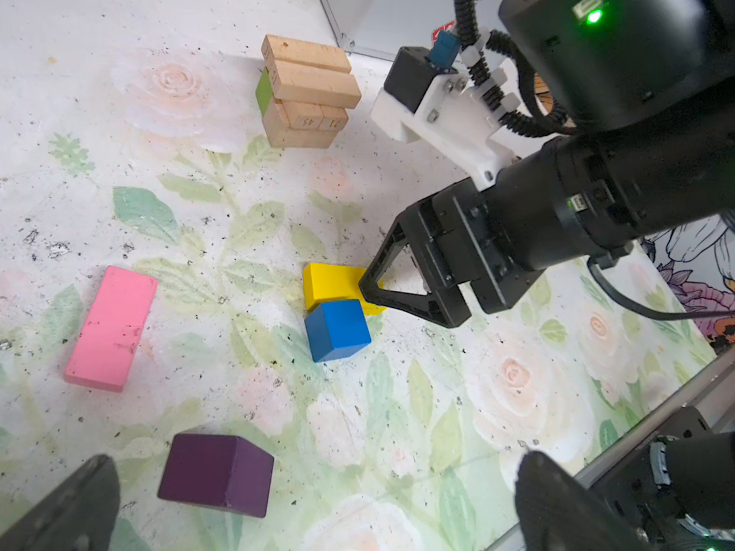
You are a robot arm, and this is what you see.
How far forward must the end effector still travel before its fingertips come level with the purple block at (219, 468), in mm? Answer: ~74 mm
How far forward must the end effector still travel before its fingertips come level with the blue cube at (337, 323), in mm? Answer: ~154 mm
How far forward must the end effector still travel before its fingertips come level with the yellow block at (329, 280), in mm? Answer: ~192 mm
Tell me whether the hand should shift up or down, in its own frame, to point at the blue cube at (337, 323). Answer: down
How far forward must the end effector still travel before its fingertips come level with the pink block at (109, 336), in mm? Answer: ~116 mm
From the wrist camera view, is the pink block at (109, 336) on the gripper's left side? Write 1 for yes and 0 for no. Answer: 1
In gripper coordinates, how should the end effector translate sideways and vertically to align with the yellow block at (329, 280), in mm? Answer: 9 mm right, 66 mm down
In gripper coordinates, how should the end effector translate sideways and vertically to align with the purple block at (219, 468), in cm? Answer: 4.8 cm left, 9.5 cm down
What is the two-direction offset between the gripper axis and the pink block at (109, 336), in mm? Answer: 111 mm left, 52 mm down
